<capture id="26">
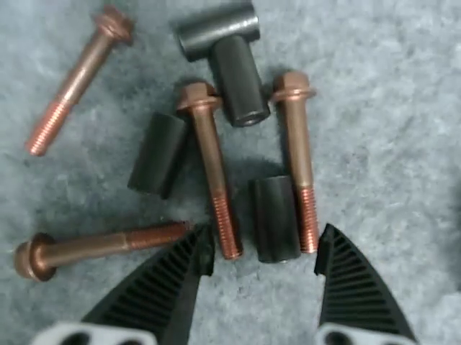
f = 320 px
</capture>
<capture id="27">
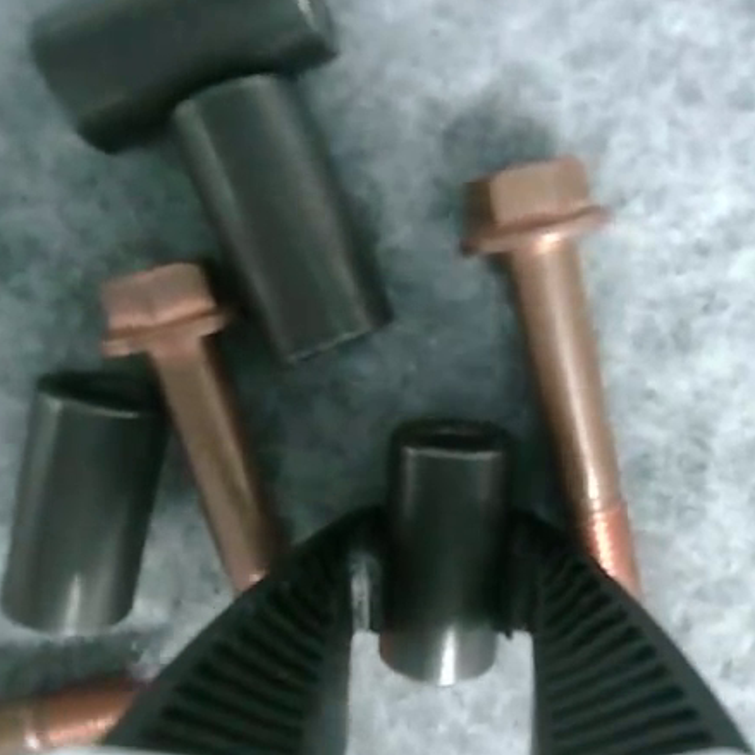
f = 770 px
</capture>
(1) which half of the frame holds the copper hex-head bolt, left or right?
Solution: right
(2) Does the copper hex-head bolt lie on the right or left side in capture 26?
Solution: left
